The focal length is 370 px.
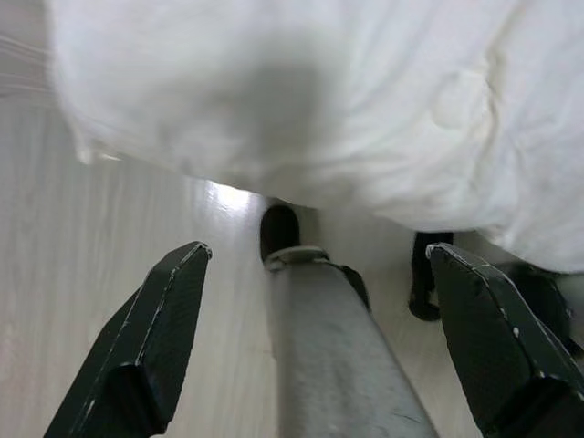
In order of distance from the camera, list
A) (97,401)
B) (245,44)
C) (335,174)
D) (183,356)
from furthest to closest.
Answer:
(335,174) > (245,44) > (183,356) > (97,401)

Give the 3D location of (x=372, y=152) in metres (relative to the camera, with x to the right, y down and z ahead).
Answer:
(0.046, -0.037, 0.219)

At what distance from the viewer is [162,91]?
0.638ft

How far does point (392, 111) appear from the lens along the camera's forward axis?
0.206 m

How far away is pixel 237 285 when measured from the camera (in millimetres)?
679

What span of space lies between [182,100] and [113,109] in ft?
0.139

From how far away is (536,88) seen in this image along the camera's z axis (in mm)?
207

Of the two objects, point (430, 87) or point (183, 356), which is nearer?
point (183, 356)

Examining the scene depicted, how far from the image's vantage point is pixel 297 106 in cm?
20.0

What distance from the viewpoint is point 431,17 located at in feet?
0.640

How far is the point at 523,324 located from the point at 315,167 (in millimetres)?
167

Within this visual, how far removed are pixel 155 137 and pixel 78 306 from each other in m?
0.572

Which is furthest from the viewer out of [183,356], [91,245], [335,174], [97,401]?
[91,245]

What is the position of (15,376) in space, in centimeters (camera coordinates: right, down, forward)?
(-50.5, 29.3, 67.1)

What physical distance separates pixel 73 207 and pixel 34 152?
0.111 metres

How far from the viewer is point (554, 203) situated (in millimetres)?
241

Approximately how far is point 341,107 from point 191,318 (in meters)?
0.148

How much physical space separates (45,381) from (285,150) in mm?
712

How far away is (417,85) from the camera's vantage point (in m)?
0.202

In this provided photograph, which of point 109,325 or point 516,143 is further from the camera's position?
point 516,143

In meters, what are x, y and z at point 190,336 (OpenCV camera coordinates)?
(-0.026, 0.030, 0.092)

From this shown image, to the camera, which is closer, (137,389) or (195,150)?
(137,389)

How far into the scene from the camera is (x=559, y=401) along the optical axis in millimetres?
65
